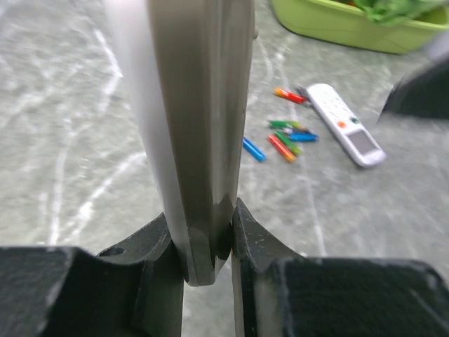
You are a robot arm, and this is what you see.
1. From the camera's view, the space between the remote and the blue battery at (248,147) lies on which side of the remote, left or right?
left
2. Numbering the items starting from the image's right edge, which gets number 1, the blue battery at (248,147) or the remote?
the remote
